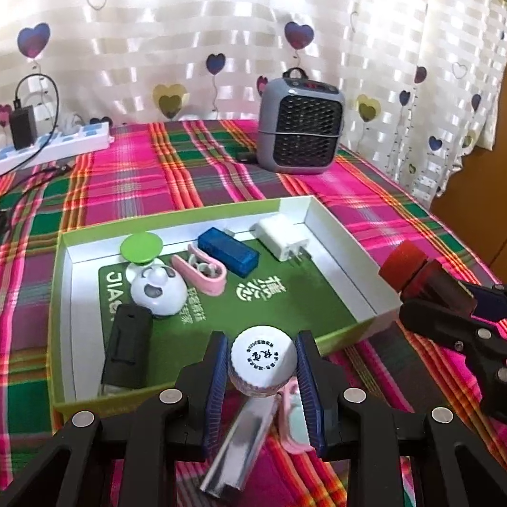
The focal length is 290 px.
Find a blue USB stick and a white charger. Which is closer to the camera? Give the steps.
Blue USB stick: pixel (241, 259), depth ~ 23.3 cm
White charger: pixel (276, 231), depth ~ 25.8 cm
Comparison: 23.3 < 25.8
Closer: blue USB stick
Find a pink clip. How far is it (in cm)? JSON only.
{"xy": [210, 285], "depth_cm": 21.3}
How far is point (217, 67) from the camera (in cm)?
46.3
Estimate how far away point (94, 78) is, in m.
0.380
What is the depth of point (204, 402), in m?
0.076
